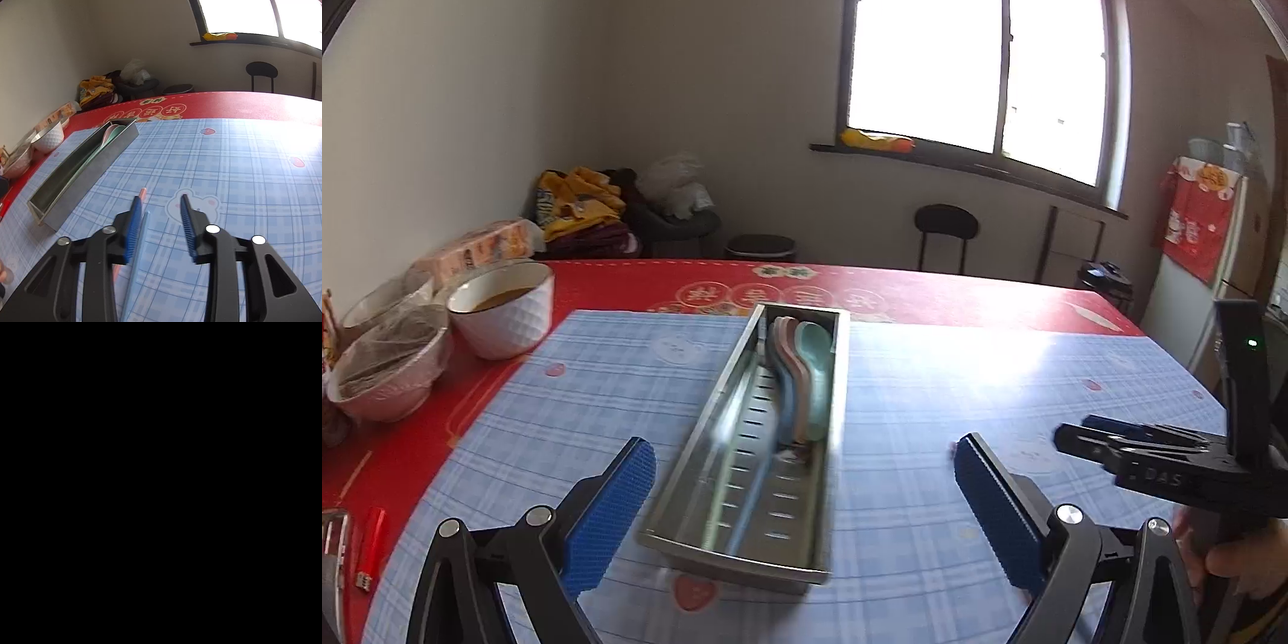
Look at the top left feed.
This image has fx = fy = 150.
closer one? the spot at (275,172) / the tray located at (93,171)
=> The spot at (275,172).
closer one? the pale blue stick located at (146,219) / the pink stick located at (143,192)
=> The pale blue stick.
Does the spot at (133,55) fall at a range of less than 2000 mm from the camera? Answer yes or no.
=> Yes.
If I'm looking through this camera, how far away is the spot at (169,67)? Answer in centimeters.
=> 105.1 cm.
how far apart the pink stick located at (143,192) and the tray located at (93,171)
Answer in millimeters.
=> 102 mm.
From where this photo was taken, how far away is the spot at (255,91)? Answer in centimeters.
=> 90.2 cm.
